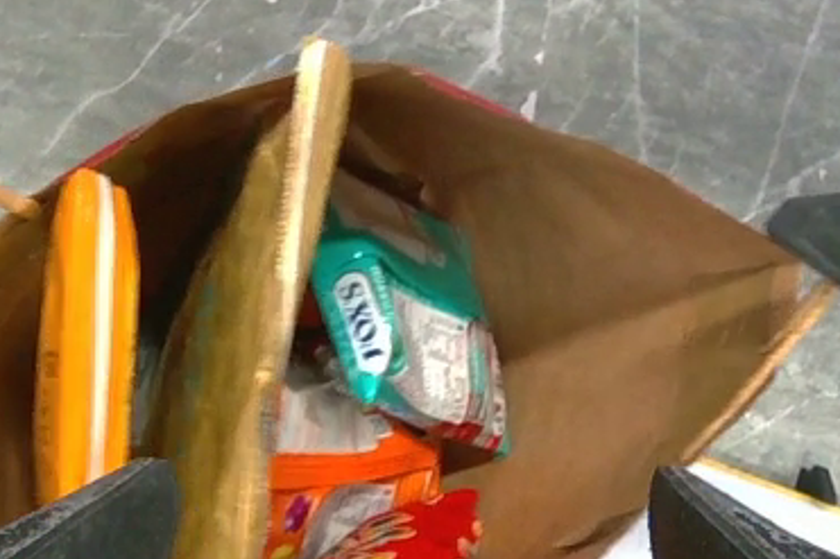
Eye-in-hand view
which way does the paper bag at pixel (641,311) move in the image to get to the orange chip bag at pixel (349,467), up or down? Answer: down
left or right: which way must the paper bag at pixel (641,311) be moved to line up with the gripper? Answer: left
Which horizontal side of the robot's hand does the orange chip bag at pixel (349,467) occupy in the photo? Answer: left
